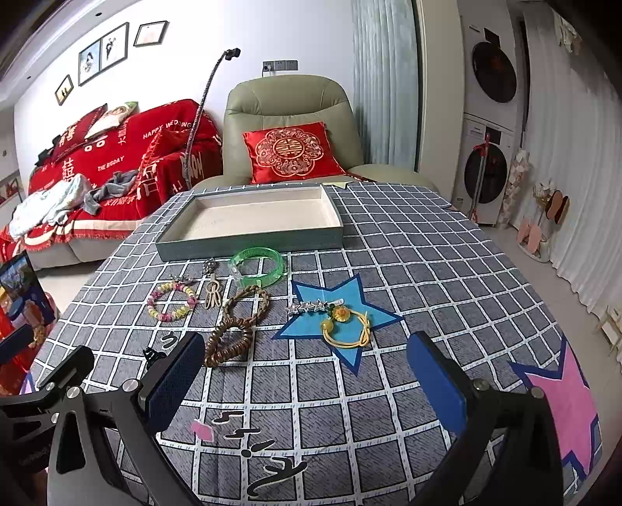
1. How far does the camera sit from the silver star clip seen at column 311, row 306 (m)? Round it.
0.25
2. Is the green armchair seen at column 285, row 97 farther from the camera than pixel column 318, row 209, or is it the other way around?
green armchair seen at column 285, row 97
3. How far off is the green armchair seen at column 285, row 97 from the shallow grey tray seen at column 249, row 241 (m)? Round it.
1.18
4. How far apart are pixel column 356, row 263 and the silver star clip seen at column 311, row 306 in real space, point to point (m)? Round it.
0.11
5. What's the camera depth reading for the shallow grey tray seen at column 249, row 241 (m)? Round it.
0.33
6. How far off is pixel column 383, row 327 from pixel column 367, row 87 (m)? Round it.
1.53
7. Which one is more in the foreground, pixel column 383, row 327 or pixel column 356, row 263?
pixel column 383, row 327
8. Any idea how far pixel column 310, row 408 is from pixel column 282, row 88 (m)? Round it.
1.43
